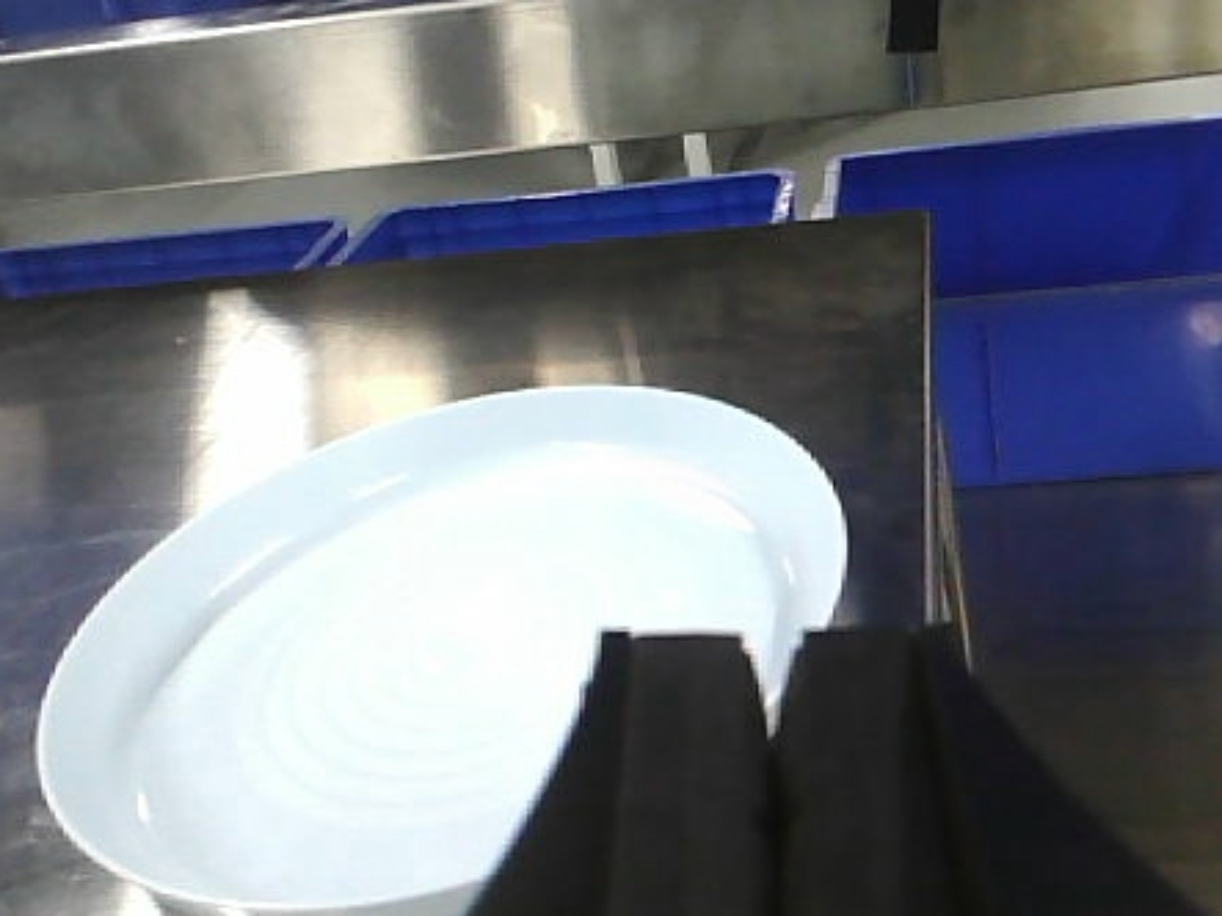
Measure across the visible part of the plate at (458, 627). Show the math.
True span ~ 18.4 cm
Edges: (112, 868), (758, 420)
Span in the image = sqrt((758 - 112)**2 + (868 - 420)**2) = 786 px
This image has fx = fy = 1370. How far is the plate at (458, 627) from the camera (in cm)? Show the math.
Depth = focal length * true span / span in the image = 1370 * 18.4 / 786 = 32.1 cm
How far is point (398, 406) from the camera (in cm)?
47.3
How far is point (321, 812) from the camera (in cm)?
29.9
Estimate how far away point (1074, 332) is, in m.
1.06
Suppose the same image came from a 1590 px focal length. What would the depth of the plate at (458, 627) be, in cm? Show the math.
Depth = focal length * true span / span in the image = 1590 * 18.4 / 786 = 37.2 cm
